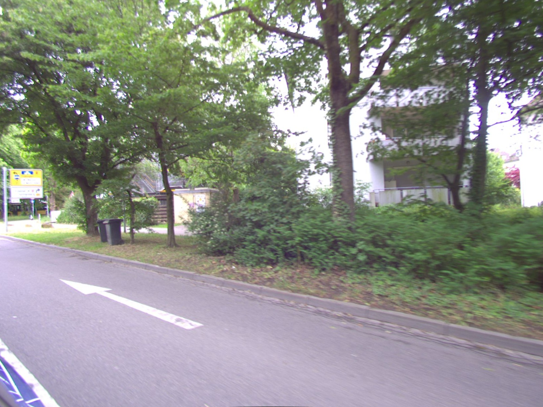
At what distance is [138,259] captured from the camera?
10.00 meters

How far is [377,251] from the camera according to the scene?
553 centimetres

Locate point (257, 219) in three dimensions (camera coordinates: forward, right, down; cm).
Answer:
(746, -31, 35)

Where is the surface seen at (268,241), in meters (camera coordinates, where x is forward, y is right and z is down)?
(7.04, -0.05, 0.78)

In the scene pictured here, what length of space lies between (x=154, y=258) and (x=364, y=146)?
14.3m

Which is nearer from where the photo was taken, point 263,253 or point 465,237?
point 465,237

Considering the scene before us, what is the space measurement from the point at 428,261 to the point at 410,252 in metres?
0.39

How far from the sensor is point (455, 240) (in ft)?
17.0

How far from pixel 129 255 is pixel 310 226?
700cm

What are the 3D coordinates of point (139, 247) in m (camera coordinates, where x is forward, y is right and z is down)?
(12.27, -4.76, 1.54)

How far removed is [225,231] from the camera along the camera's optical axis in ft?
26.9

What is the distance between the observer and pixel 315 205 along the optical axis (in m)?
7.57

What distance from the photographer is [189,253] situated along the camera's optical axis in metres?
10.7

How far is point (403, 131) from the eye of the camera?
820cm

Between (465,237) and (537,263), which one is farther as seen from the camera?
(465,237)

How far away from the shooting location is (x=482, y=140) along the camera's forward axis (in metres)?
6.17

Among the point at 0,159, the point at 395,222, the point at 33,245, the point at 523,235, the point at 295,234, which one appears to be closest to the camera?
the point at 523,235

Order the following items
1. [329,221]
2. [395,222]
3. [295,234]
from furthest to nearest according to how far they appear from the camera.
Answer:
[295,234]
[329,221]
[395,222]

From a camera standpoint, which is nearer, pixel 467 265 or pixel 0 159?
pixel 467 265

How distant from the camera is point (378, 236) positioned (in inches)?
238

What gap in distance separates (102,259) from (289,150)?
23.1 feet

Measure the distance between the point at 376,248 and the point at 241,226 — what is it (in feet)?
13.0

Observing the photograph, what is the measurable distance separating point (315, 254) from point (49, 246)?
13396mm
